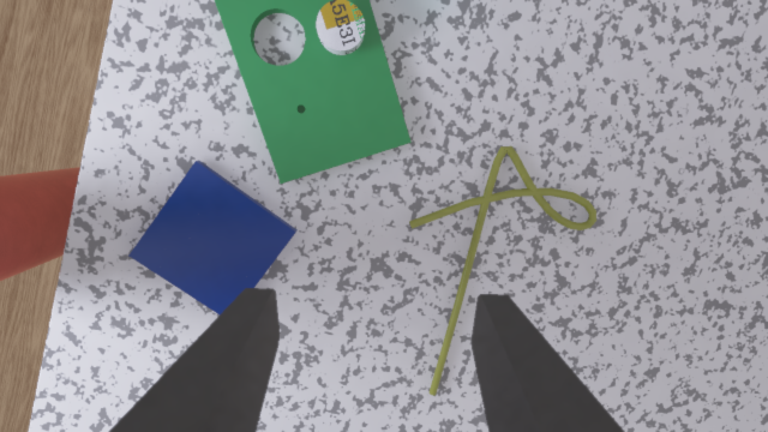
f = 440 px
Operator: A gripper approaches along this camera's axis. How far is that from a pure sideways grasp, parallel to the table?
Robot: 79 deg
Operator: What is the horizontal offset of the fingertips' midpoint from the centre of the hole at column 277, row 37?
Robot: 13 cm
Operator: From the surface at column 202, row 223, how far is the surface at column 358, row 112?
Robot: 15 cm
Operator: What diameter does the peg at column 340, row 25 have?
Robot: 3 cm
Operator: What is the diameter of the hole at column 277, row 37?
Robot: 4 cm
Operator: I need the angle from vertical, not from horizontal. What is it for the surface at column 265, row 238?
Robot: 90 deg
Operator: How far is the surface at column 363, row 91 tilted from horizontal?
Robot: 0 deg
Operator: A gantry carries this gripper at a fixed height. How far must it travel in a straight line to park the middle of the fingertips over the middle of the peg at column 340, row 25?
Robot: 12 cm
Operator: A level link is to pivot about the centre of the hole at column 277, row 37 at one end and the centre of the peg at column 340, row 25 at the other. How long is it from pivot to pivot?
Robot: 5 cm
